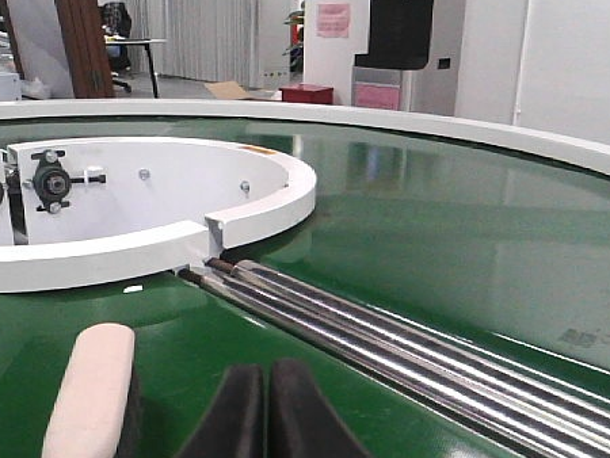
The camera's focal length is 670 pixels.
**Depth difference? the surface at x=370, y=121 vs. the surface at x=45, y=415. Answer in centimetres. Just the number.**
113.5

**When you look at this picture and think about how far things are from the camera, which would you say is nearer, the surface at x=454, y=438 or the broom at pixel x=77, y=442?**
broom at pixel x=77, y=442

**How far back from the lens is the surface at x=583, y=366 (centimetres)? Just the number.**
51.8

